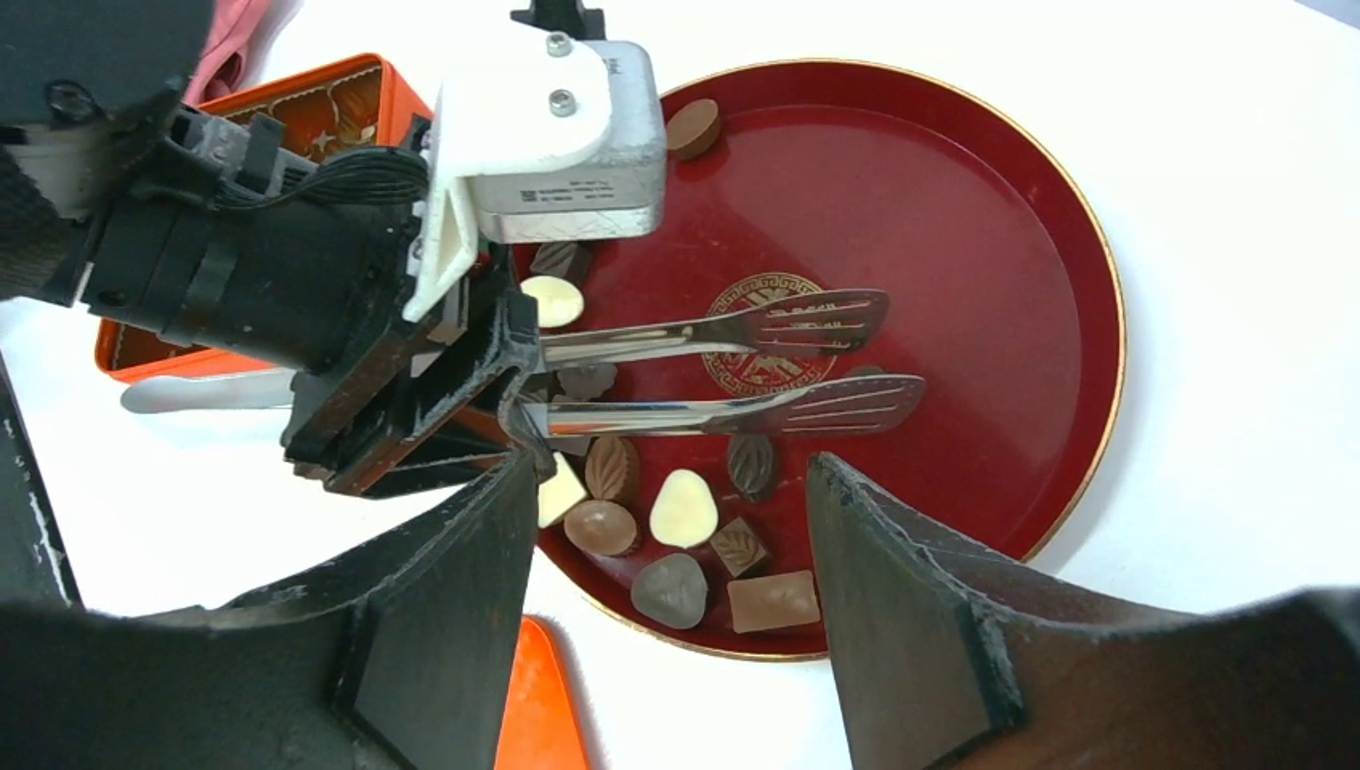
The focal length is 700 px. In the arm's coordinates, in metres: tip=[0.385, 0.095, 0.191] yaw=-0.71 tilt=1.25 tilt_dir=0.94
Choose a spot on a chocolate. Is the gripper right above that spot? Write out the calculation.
Chocolate: at (772, 600)
Where the gripper would land: (760, 554)
Gap right in the picture ≈ 0.004 m
Gap up in the picture ≈ -0.020 m
Picture right, in the arm's axes = (cos(yaw), sin(yaw)) = (cos(-0.71), sin(-0.71)) = (0.758, -0.652)
Picture up, in the arm's axes = (-sin(yaw), cos(yaw)) = (0.652, 0.758)
Move = gap right × picture right + gap up × picture up = 0.004 × (0.758, -0.652) + (-0.020) × (0.652, 0.758) = (-0.010, -0.018) m
Goal = tip + move = (0.385, 0.095) + (-0.010, -0.018) = (0.375, 0.077) m
Distance to move = √((-0.010)² + (-0.018)²) = 0.021 m
Lined up (within 0.02 m)? 0.021 ≥ 0.02, so no
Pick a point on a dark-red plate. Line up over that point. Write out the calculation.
Dark-red plate: at (871, 185)
Where the gripper would land: (760, 554)
Gap right in the picture ≈ 0.063 m
Gap up in the picture ≈ 0.187 m
Picture right, in the arm's axes = (cos(yaw), sin(yaw)) = (cos(-0.71), sin(-0.71)) = (0.758, -0.652)
Picture up, in the arm's axes = (-sin(yaw), cos(yaw)) = (0.652, 0.758)
Move = gap right × picture right + gap up × picture up = 0.063 × (0.758, -0.652) + 0.187 × (0.652, 0.758) = (0.170, 0.101) m
Goal = tip + move = (0.385, 0.095) + (0.170, 0.101) = (0.555, 0.196) m
Distance to move = √(0.170² + 0.101²) = 0.198 m
Lined up before the move (within 0.02 m)? 0.198 ≥ 0.02, so no
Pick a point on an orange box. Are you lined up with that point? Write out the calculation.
Orange box: at (347, 105)
Where the gripper would land: (760, 554)
Gap right in the picture ≈ -0.248 m
Gap up in the picture ≈ 0.280 m
Picture right, in the arm's axes = (cos(yaw), sin(yaw)) = (cos(-0.71), sin(-0.71)) = (0.758, -0.652)
Picture up, in the arm's axes = (-sin(yaw), cos(yaw)) = (0.652, 0.758)
Move = gap right × picture right + gap up × picture up = -0.248 × (0.758, -0.652) + 0.280 × (0.652, 0.758) = (-0.005, 0.374) m
Goal = tip + move = (0.385, 0.095) + (-0.005, 0.374) = (0.380, 0.469) m
Distance to move = √((-0.005)² + 0.374²) = 0.374 m
Lined up (within 0.02 m)? 0.374 ≥ 0.02, so no
